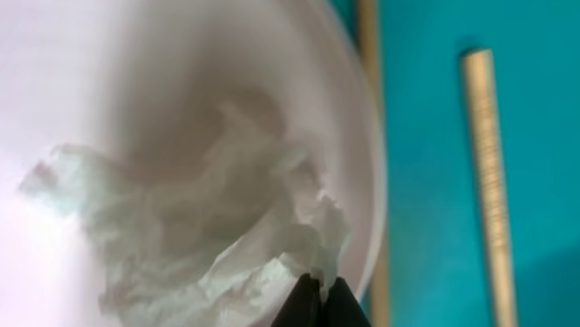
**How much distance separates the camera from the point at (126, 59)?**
4.5 inches.

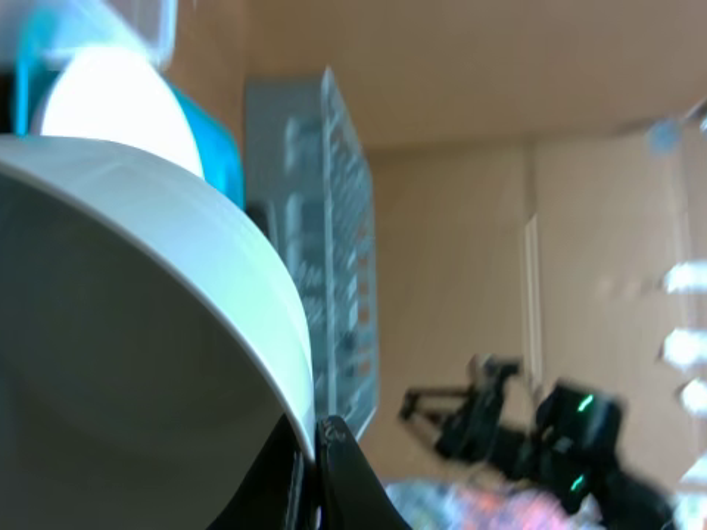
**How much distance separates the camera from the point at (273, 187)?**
22.7 inches.

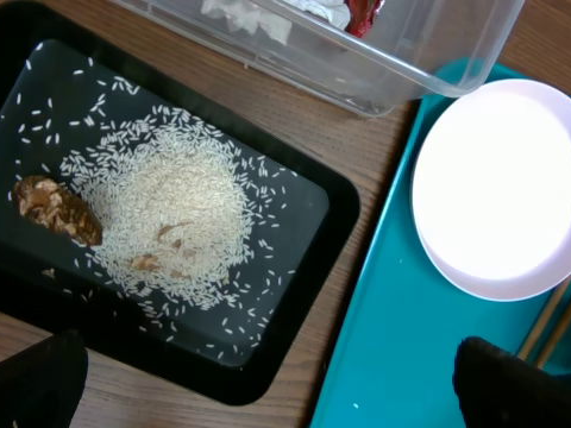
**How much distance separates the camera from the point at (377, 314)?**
13.2 inches.

